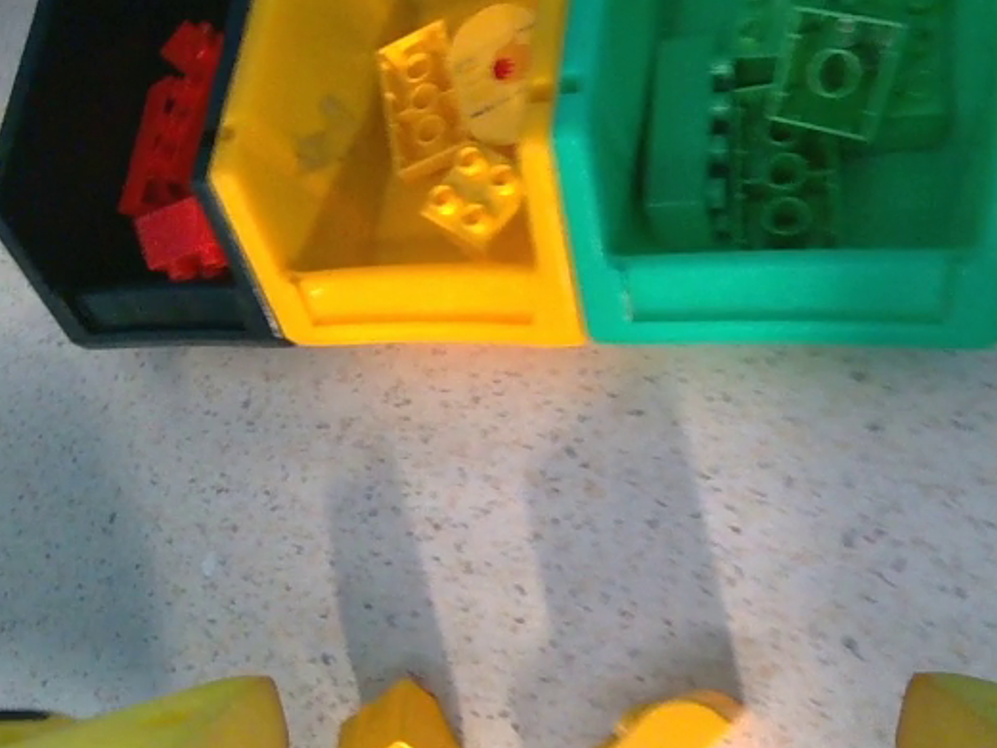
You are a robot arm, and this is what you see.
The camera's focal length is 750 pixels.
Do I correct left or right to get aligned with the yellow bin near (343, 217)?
Left.
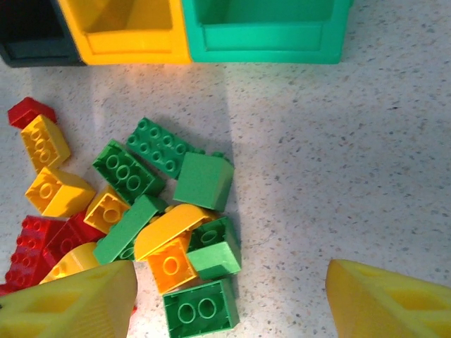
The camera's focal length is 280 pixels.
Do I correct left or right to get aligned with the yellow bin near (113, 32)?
Left.
